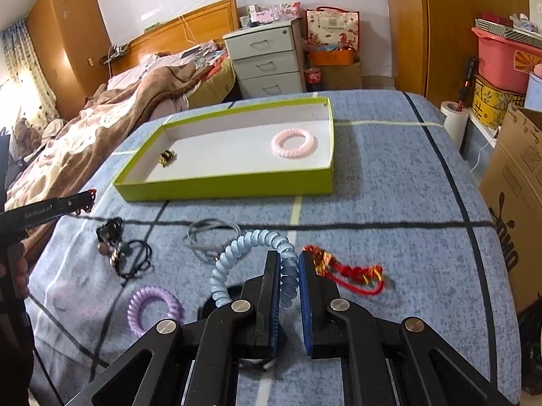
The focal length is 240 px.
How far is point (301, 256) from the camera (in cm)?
11.4
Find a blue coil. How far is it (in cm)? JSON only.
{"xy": [239, 247], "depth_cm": 13.8}
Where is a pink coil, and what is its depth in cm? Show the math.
Pixel: (293, 132)
Opposite edges: (271, 143), (313, 143)
Size in pixels = 313 - 271 = 42 px
True size ≈ 5.0 cm
Distance from the camera = focal length · true size / size in pixels = 240 · 5.0 / 42 = 28.6 cm
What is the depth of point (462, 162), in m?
0.215
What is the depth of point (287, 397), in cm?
10.9
